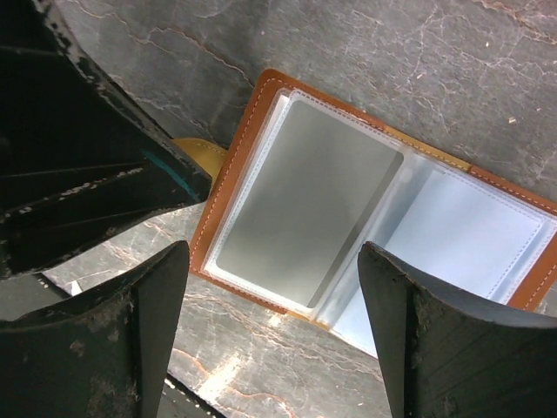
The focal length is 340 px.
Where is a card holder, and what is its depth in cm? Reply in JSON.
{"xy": [318, 180], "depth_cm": 15.3}
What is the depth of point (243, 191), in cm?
15.7
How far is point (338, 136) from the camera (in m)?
0.149
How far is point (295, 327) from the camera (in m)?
0.183
